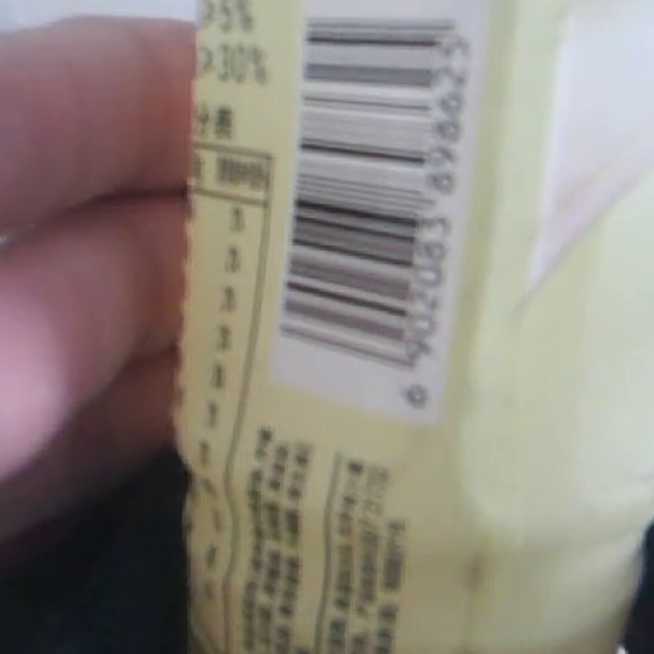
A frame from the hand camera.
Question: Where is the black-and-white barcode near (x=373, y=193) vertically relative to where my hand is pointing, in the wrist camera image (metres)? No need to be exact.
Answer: Up: 0.05 m.

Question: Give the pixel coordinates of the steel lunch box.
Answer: Steel lunch box not visible.

